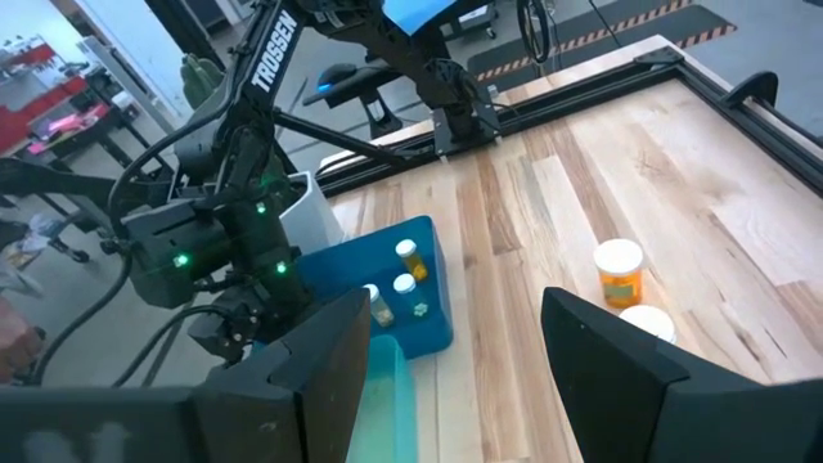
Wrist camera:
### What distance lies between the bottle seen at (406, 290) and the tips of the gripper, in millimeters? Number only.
404

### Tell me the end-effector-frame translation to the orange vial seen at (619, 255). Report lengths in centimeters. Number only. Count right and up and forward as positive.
(19.3, -11.0, 28.8)

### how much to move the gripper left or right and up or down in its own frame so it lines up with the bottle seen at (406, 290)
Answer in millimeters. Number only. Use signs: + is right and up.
(-23, -187)

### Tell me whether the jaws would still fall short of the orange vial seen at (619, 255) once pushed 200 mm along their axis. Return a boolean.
True

